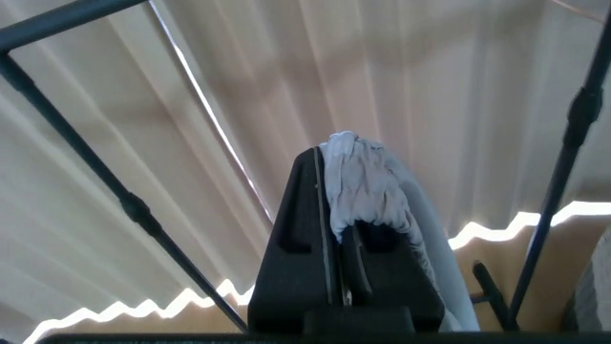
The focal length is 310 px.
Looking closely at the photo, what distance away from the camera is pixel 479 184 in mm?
1004

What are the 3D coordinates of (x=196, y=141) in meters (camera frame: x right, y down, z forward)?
(-0.286, -0.074, 0.842)

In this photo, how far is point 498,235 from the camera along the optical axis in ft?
3.790

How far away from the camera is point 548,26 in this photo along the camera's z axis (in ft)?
2.272

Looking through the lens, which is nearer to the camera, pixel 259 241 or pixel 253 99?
pixel 253 99

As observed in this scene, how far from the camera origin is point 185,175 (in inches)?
35.77

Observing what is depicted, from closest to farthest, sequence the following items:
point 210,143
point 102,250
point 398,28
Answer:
point 398,28 < point 210,143 < point 102,250

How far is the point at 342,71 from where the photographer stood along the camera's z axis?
0.728 m

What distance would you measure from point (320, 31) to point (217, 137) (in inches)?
14.02

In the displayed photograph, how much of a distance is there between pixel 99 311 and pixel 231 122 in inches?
47.45

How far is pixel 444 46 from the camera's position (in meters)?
0.701

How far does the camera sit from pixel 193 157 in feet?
2.907

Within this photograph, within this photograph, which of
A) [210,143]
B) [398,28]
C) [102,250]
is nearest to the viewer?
[398,28]

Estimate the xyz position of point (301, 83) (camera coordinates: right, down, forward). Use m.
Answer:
(-0.005, -0.200, 0.735)

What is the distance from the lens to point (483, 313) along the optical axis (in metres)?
0.997

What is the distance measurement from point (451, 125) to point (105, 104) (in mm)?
857

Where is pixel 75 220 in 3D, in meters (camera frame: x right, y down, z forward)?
(-0.717, 0.161, 0.985)

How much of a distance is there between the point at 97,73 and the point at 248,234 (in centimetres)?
67.1

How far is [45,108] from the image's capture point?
1.349 feet

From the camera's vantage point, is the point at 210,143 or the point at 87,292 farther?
the point at 87,292

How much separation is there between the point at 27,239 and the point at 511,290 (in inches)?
62.79

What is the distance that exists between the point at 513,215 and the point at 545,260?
0.568 ft

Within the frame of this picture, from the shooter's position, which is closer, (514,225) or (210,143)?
(210,143)
